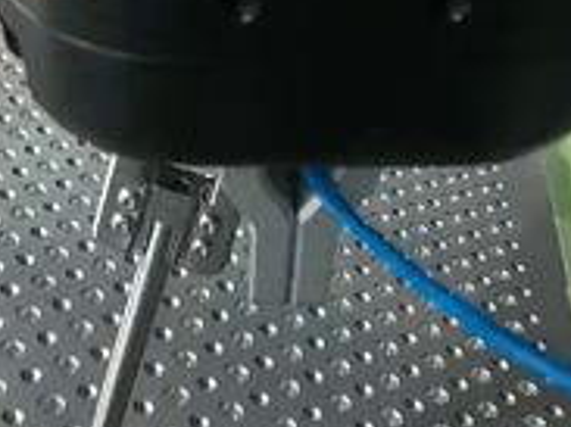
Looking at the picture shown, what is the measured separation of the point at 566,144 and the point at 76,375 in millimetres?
401

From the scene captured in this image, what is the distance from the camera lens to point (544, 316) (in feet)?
1.463

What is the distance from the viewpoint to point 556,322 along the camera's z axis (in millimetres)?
446

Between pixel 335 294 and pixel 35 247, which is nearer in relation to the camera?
pixel 35 247

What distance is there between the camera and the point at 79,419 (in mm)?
308

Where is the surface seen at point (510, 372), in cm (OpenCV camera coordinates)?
(9.4, 6.7, 40.3)

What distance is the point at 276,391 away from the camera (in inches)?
13.74

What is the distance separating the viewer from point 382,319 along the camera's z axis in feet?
1.349

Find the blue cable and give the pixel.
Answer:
(547, 369)

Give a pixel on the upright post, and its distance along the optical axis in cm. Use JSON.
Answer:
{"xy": [117, 403], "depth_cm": 24.9}

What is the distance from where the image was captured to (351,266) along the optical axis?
16.97 inches

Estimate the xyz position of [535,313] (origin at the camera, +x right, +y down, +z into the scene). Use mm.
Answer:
(115, 46, 447)

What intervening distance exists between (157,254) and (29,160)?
22.2cm

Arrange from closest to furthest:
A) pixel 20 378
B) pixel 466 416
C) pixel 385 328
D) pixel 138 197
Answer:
pixel 138 197, pixel 20 378, pixel 466 416, pixel 385 328

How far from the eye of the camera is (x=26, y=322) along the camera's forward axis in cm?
34.2

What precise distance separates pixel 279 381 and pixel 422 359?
0.226 ft

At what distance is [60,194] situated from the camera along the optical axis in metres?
0.409

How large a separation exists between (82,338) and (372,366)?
4.55 inches

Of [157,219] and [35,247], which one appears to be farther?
[35,247]
